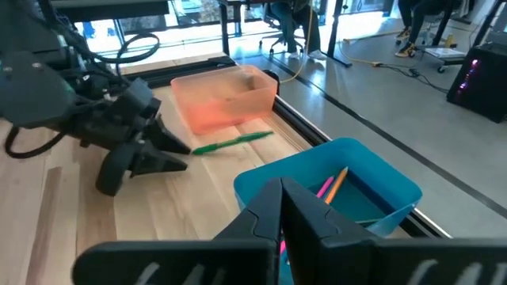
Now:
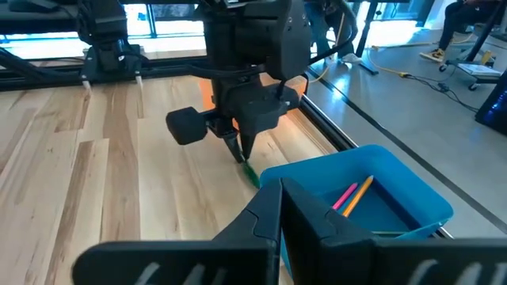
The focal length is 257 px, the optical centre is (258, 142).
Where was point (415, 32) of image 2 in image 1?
[382, 22]
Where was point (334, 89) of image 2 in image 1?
[312, 85]
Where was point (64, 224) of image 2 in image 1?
[35, 257]
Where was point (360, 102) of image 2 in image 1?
[337, 95]
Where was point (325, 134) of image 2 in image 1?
[300, 131]
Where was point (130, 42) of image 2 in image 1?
[97, 60]
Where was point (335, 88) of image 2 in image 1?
[312, 84]
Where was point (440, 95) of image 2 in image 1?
[411, 80]
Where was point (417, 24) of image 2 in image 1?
[383, 15]
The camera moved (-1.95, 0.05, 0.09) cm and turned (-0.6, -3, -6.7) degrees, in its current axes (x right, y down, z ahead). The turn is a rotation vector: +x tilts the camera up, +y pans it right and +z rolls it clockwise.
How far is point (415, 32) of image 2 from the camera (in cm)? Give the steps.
In image 1: (382, 22)
Lens distortion: small
Without the rotation = (382, 22) rotated by (0.6, 3, 6.7) degrees = (414, 32)
Disparity in x = 414 - 415 = -1 px, too small to triangulate
Estimated depth ≈ 402.2 cm
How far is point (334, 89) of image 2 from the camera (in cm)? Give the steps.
In image 1: (312, 85)
Lens distortion: small
Without the rotation = (312, 85) rotated by (0.6, 3, 6.7) degrees = (333, 89)
Disparity in x = 333 - 334 = -1 px, too small to triangulate
Estimated depth ≈ 264.2 cm
